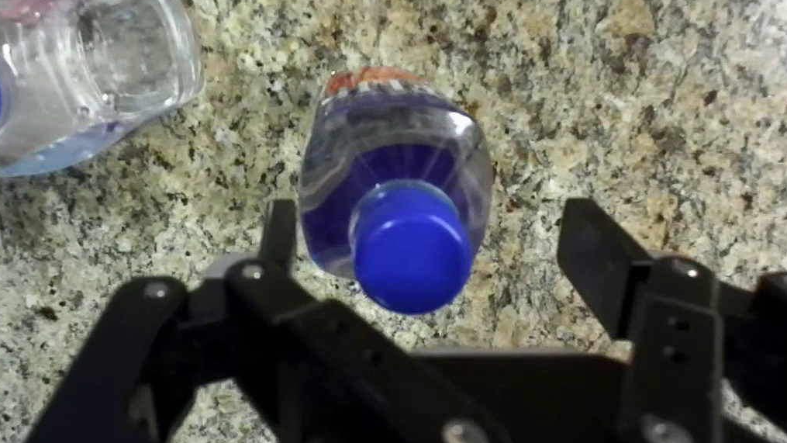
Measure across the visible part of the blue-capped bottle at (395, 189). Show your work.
True size ≈ 6.2 cm
Edges: (302, 164), (488, 215)
Apparent size = √((488 - 302)² + (215 - 164)²) = 193 px
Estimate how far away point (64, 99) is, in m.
0.171
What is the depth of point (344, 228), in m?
0.168
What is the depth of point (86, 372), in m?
0.091
